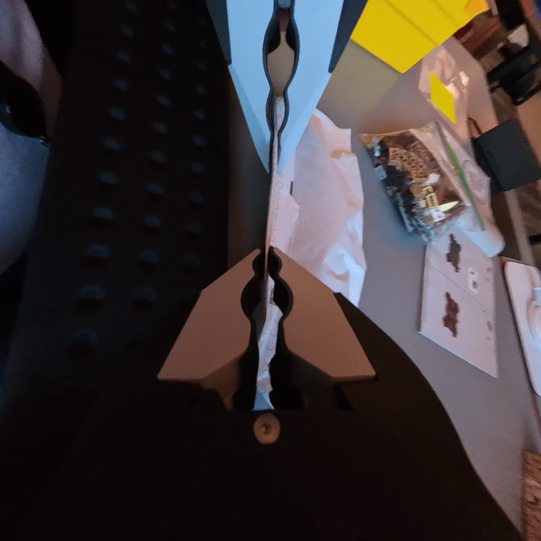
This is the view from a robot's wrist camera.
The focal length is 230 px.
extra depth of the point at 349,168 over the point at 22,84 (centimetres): 10.2
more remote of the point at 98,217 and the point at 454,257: point at 454,257
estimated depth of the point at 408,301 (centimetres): 26.3
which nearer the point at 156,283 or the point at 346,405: point at 346,405
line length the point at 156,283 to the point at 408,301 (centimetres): 26.3
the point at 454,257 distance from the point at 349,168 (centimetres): 22.8
